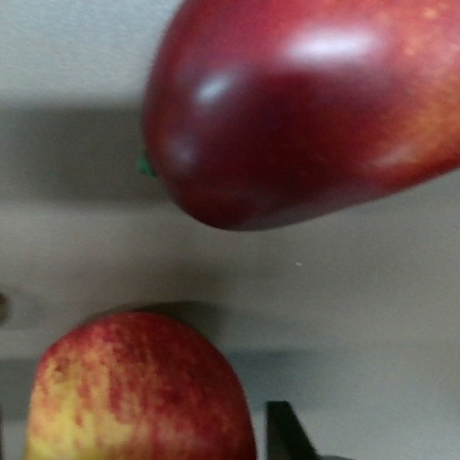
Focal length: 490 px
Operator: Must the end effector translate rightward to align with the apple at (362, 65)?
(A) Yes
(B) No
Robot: A
